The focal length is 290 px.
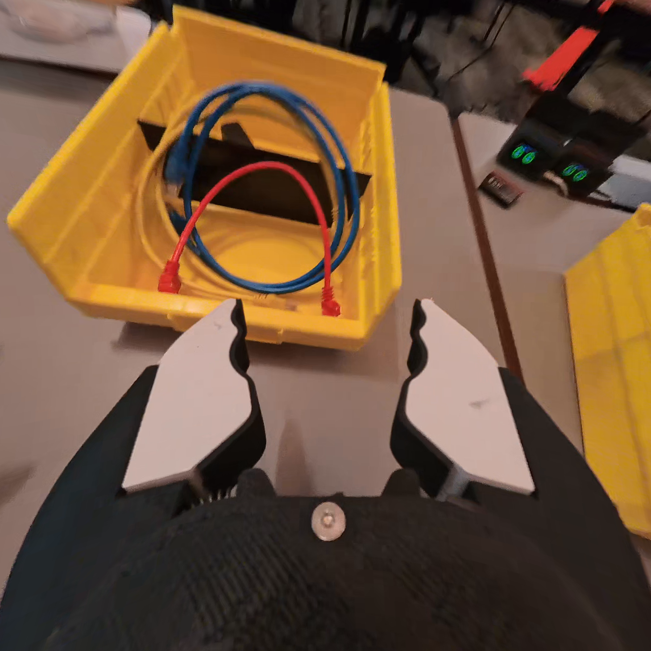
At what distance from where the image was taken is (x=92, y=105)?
340 millimetres

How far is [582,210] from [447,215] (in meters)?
0.258

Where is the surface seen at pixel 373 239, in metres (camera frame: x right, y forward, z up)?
(0.038, 0.226, 0.067)

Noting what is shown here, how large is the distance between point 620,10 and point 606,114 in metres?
1.494

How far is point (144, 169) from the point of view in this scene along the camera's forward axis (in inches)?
9.51

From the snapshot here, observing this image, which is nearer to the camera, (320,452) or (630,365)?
(320,452)

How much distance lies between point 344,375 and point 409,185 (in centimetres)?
28.6

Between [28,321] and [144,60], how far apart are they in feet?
0.742

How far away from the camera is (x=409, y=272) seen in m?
0.323

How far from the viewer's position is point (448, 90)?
210.4 centimetres

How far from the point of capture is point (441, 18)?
8.813 ft

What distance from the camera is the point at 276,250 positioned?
29.6 cm

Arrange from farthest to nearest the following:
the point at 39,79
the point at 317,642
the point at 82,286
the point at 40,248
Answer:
the point at 39,79 → the point at 82,286 → the point at 40,248 → the point at 317,642

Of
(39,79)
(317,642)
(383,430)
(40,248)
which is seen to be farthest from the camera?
(39,79)

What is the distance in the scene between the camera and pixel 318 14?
2.176 m

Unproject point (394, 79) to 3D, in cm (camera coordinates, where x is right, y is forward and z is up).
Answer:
(40.7, 167.5, 145.0)

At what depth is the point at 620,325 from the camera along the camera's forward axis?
0.272 meters

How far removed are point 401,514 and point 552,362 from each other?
1.129ft

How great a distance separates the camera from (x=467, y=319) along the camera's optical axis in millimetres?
311

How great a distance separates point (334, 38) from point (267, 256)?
272.5 cm

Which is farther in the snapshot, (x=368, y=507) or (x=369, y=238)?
(x=369, y=238)

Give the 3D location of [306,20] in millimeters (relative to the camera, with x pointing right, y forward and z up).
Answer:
(-141, 2111, 2277)

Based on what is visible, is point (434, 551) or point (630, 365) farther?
point (630, 365)
